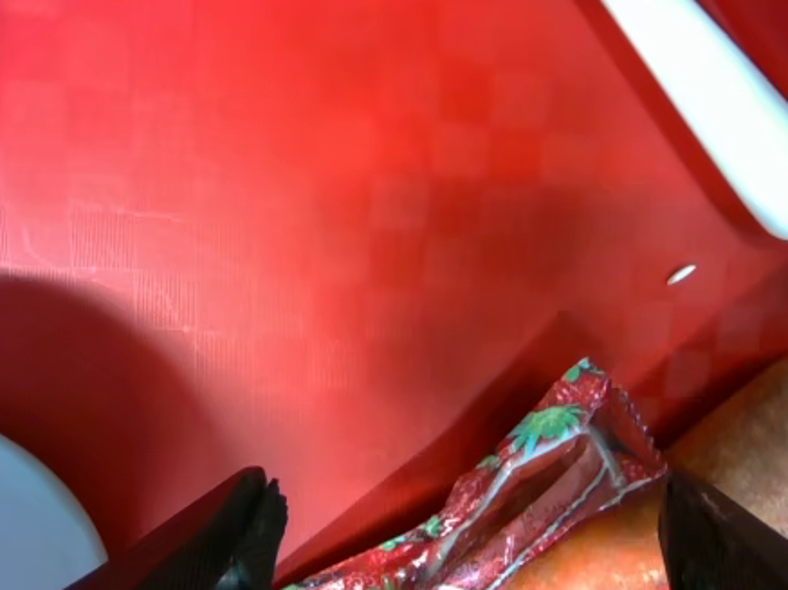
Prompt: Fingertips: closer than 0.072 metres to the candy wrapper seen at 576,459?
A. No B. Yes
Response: B

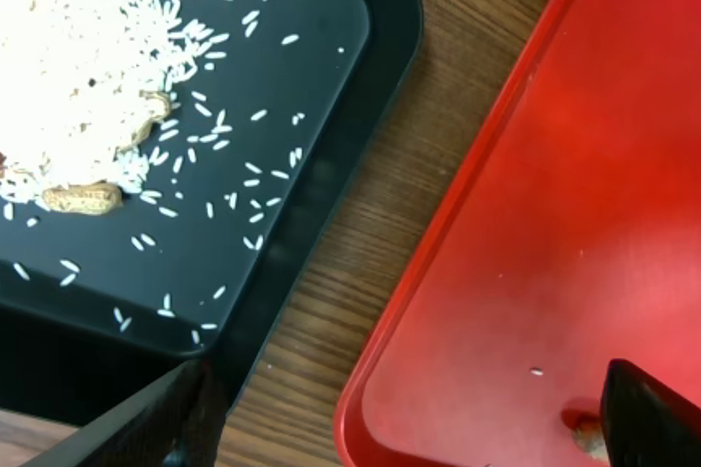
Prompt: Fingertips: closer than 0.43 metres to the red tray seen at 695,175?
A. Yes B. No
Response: A

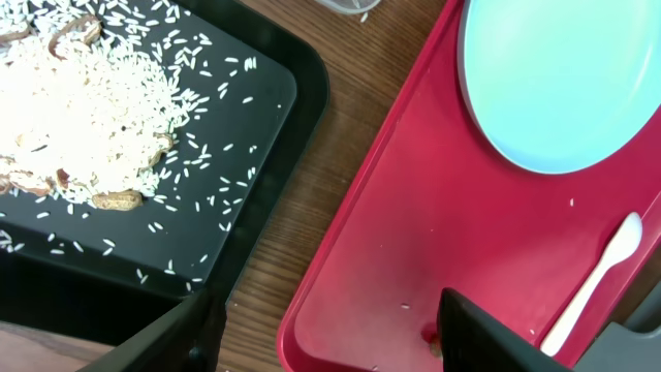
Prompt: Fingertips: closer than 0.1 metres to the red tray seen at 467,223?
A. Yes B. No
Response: B

